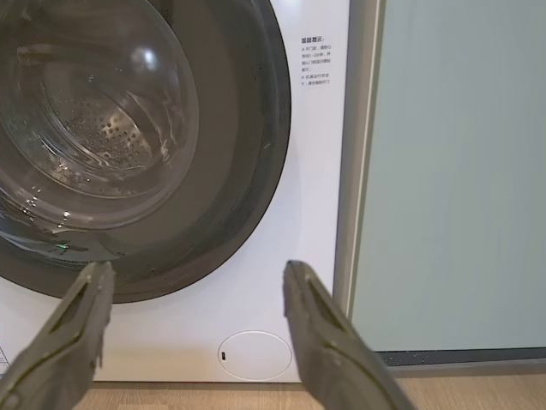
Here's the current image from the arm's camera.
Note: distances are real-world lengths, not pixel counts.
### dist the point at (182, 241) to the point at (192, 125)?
5.7 in

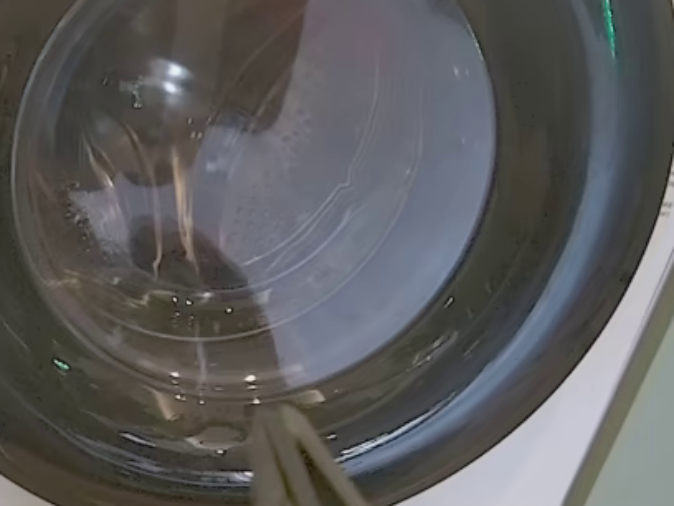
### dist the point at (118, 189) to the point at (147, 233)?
1.4 in

